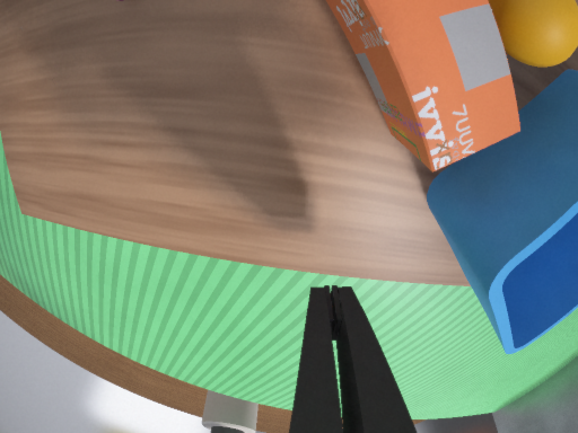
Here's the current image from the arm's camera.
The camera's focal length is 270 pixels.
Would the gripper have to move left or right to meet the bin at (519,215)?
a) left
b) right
b
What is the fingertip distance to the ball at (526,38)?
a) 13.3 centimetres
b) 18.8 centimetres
a
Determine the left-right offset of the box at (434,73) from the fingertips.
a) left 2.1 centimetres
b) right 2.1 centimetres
b
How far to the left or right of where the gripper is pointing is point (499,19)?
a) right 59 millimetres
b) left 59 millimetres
a
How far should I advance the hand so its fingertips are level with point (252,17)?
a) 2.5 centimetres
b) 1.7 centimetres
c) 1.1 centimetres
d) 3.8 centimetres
d
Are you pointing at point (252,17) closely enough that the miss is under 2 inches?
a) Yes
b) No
b
